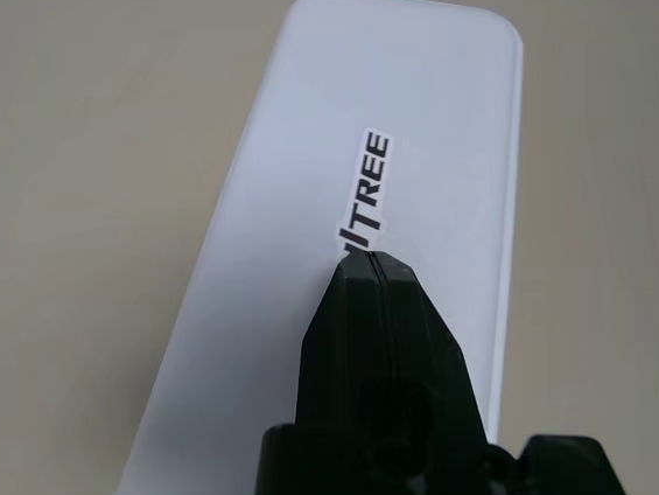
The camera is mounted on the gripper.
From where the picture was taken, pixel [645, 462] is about 5.0 inches away.
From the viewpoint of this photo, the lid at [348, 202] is 5.3 inches away.
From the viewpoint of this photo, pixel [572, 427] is 5.1 inches away.
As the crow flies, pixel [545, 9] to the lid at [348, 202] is 5.5 inches.
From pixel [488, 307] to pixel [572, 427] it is 1.7 inches.
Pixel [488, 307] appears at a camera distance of 5.1 inches.
